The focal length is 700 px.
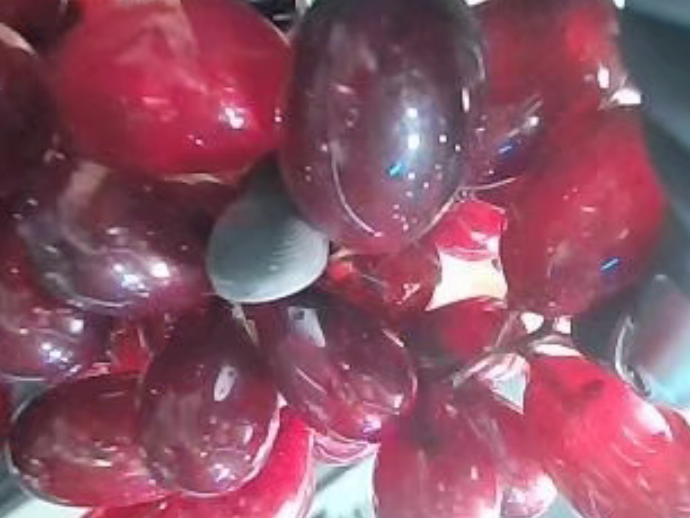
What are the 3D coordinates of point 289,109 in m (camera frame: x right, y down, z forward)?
(-0.005, -0.013, 0.069)

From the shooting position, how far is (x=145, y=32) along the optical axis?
0.078m

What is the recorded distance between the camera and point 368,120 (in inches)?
2.50

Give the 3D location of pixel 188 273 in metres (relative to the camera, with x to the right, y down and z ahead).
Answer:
(-0.017, 0.002, 0.083)

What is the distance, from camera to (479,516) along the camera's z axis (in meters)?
0.095

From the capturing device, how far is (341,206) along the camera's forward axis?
0.224 feet

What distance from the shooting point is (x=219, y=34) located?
7.8cm

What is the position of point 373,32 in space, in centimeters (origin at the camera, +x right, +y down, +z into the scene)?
(0.3, -1.9, 6.3)

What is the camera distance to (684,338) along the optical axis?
0.203 feet

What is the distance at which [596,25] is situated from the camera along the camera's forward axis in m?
0.082

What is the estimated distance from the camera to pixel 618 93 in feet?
0.266

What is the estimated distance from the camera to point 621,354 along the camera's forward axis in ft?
0.245
